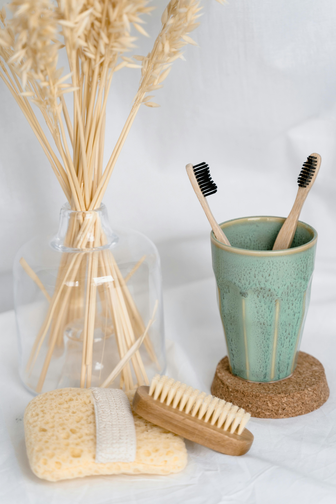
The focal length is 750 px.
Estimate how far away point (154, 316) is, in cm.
63.8
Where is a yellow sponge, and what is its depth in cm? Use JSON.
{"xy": [77, 439], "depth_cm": 51.9}
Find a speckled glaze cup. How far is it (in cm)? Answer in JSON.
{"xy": [263, 295], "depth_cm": 57.6}
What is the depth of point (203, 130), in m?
0.79
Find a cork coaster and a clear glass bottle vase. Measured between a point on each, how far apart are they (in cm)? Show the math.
Cork coaster: at (275, 392), depth ~ 59.2 cm
Clear glass bottle vase: at (89, 306), depth ~ 59.5 cm
Difference across the image ~ 16.2 cm
Depth difference = 59.5 - 59.2 = 0.3 cm
Total distance = sqrt(difference across the image**2 + depth difference**2) = sqrt(16.2**2 + 0.3**2) = 16.2 cm
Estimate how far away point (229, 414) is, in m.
0.53
